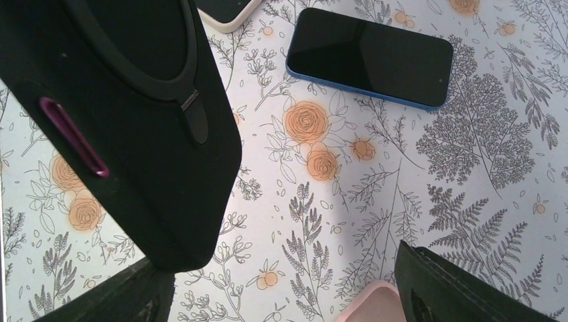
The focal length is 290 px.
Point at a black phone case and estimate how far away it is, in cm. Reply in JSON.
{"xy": [162, 192], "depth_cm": 7.5}
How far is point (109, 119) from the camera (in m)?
0.07
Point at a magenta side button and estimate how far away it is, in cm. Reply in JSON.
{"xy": [53, 111], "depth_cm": 5.6}
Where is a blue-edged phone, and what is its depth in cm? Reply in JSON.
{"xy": [370, 58], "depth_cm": 26.0}
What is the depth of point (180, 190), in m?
0.08
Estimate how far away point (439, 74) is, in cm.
25.7
